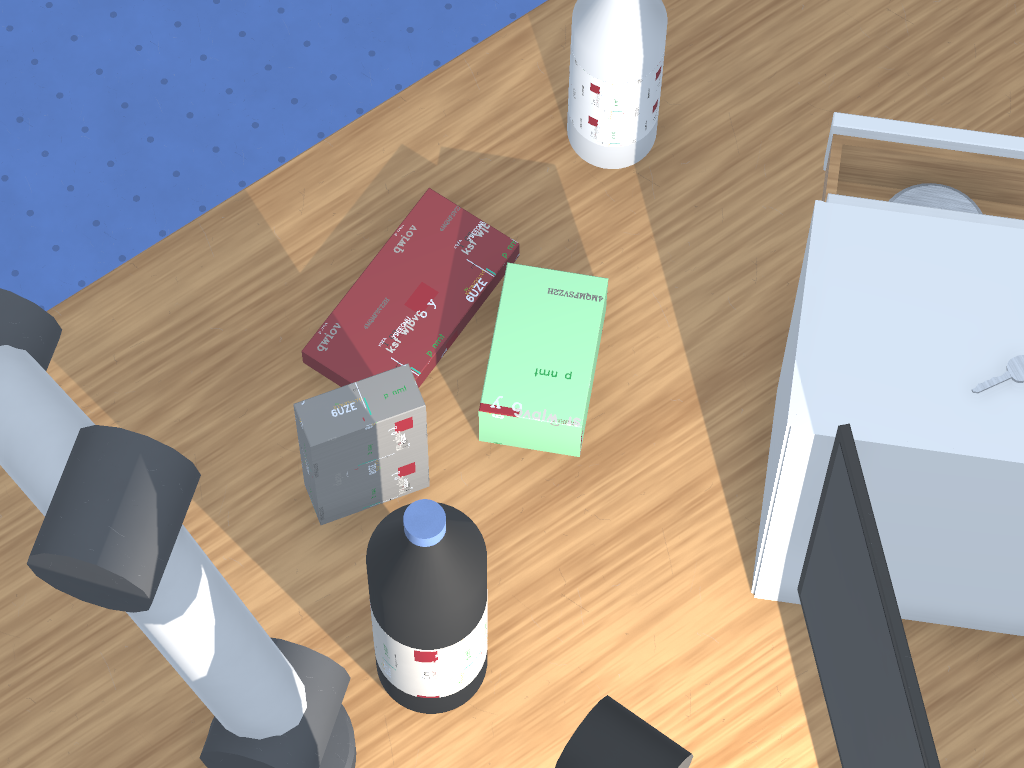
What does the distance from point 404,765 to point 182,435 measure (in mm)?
333

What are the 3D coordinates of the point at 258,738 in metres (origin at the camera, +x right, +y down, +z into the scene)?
(-0.187, 0.261, 2.429)

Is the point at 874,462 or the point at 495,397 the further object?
the point at 495,397

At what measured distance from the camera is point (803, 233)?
275.7 centimetres

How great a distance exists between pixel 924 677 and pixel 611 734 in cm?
57.0

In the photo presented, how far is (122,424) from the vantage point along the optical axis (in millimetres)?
2685

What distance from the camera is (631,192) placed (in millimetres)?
2772

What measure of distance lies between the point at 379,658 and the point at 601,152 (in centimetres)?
49.2

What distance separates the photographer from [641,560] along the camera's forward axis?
8.664ft

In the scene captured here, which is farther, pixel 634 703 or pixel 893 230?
pixel 634 703

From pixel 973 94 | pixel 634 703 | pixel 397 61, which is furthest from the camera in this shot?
pixel 397 61

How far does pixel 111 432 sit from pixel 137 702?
1.595 ft

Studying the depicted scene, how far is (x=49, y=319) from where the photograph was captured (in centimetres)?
233.4

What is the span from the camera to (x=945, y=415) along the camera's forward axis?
7.601 ft

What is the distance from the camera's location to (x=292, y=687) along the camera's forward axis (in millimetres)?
2418

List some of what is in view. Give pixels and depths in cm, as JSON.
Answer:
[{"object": "bottle", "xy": [428, 606], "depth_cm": 237.0}]

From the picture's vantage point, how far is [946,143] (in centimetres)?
251.2

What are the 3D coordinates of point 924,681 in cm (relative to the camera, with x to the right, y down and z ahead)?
(32.5, 23.5, 260.2)
